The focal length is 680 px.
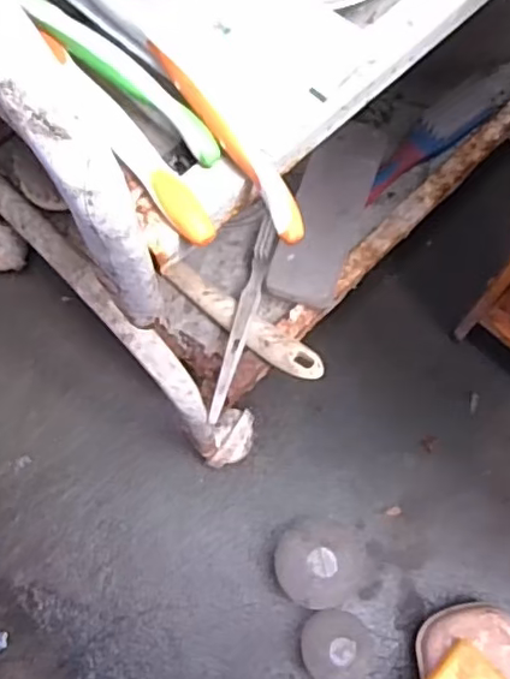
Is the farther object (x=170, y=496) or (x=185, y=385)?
(x=170, y=496)

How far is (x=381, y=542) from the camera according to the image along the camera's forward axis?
2.051 ft

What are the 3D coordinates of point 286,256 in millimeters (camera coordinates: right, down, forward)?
(24, -62, 506)

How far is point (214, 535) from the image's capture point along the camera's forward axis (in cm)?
62.9

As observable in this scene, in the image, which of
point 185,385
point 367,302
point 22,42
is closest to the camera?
point 22,42

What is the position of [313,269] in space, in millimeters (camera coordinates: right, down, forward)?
(44, -52, 505)

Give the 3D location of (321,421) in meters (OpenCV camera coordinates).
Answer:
(0.064, 0.078, 0.651)

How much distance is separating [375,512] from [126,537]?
23.2 centimetres

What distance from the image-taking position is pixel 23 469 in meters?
0.649

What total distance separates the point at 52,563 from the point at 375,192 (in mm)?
439

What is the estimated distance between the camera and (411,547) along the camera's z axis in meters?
0.626

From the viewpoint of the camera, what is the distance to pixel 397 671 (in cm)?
59.3

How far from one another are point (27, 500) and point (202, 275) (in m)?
0.280

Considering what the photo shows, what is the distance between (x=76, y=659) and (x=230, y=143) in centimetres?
51.6

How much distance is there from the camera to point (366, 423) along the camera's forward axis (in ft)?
2.142

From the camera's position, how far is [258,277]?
0.529 meters

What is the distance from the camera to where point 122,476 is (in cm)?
64.8

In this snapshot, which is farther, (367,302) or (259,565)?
(367,302)

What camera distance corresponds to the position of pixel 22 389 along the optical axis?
672 millimetres

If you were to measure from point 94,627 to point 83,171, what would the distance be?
0.525 metres

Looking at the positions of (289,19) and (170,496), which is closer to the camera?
(289,19)

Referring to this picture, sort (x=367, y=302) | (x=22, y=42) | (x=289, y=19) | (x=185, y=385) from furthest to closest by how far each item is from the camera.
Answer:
(x=367, y=302), (x=185, y=385), (x=289, y=19), (x=22, y=42)

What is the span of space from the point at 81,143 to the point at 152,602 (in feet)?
1.711
